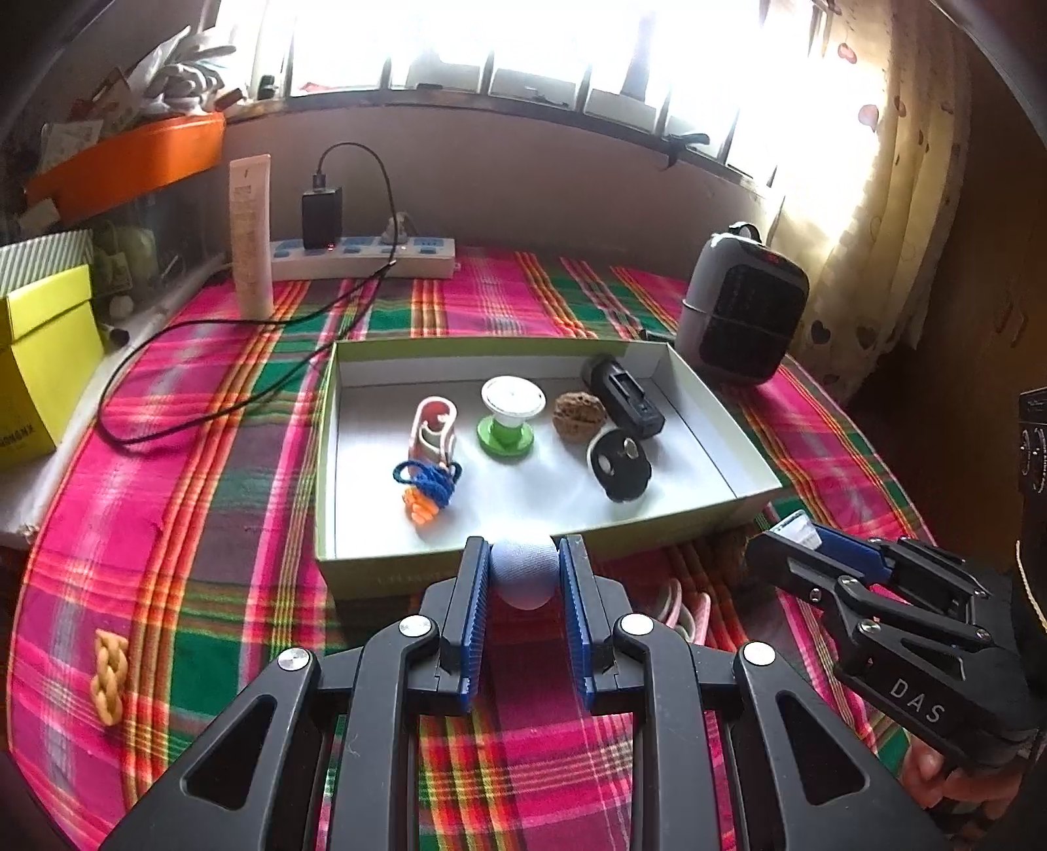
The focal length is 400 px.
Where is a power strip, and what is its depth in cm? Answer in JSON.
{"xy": [364, 256], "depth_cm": 36.1}
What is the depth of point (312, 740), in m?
0.05
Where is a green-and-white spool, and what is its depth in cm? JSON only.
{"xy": [509, 416], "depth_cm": 20.5}
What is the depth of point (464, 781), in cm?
10.8
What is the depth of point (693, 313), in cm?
31.3
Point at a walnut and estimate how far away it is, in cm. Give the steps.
Pixel: (578, 416)
Endpoints: (559, 435), (593, 396)
Span in pixels = √((593 − 559)² + (435 − 396)²) = 52 px
Physical span ≈ 3.1 cm
Depth = focal length × physical span / span in pixels = 400 × 3.1 / 52 = 23.8 cm
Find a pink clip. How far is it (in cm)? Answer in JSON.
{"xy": [701, 616], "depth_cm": 16.0}
